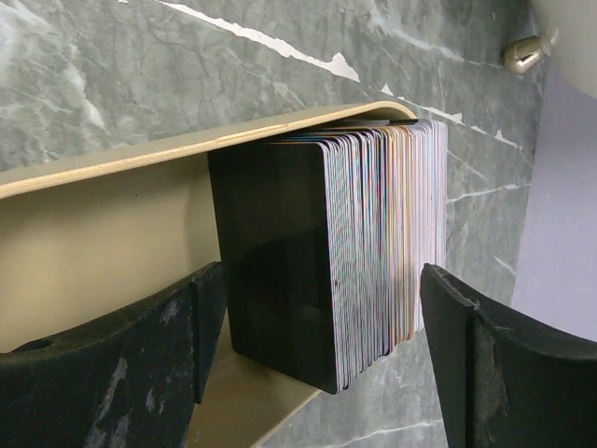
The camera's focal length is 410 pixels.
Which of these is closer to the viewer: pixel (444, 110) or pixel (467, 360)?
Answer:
pixel (467, 360)
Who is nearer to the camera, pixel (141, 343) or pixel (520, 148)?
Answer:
pixel (141, 343)
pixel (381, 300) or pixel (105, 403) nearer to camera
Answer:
pixel (105, 403)
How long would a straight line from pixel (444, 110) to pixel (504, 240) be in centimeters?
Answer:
16.5
